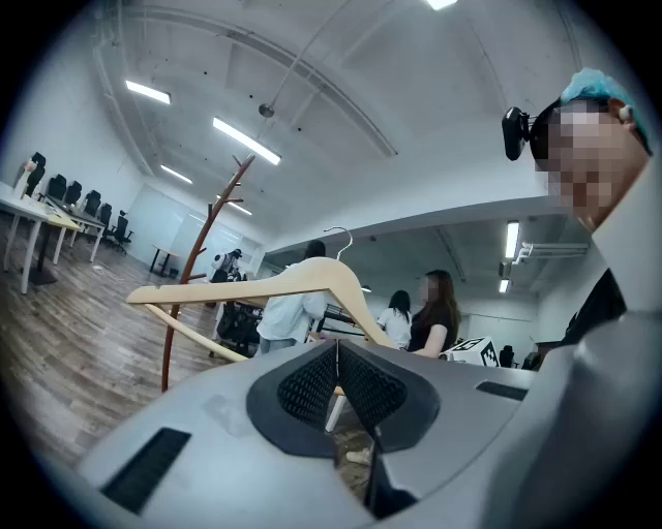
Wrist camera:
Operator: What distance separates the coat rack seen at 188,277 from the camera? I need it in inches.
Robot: Maybe 21.1 in.
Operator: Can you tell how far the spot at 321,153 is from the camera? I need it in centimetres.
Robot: It's 261.2 cm away.
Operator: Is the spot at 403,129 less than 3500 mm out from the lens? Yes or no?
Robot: yes
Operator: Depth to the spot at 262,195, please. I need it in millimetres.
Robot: The spot at 262,195 sits about 4756 mm away.
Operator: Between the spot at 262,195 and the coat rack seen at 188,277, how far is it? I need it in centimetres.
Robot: 514.5 cm or so.
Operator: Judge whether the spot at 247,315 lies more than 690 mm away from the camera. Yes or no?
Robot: yes
